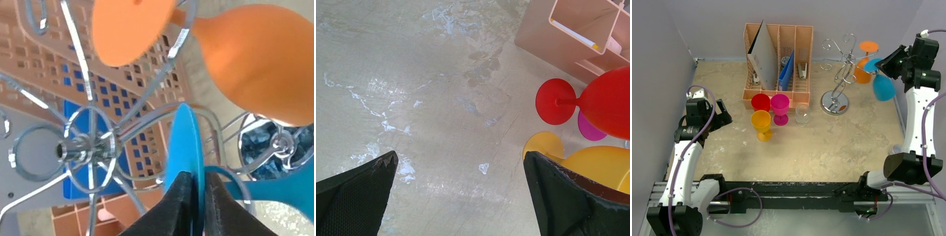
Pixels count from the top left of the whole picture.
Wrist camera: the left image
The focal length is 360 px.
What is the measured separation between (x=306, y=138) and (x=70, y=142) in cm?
31.8

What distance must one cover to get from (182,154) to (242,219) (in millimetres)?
68

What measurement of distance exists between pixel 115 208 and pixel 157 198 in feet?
0.280

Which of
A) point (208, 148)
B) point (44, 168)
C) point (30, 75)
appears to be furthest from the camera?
point (44, 168)

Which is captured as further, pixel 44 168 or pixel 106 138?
pixel 44 168

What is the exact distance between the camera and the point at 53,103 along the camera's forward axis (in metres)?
0.600

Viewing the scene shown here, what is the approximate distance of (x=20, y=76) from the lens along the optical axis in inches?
18.85

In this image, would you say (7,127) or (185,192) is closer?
(185,192)

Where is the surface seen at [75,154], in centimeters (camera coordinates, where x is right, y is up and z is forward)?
(-4.9, -2.3, 22.7)

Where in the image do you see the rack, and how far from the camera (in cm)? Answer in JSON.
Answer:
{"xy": [86, 147], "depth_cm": 22.8}

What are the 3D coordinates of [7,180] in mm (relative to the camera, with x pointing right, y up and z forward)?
(-225, -96, 567)

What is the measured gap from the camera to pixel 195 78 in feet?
1.910

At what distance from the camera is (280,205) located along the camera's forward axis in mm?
469

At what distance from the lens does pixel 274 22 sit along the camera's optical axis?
0.220 metres

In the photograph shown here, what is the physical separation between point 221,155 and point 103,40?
1.210 feet

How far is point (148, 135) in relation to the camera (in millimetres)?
606

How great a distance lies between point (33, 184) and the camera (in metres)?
0.588

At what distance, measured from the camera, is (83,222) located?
2.092ft
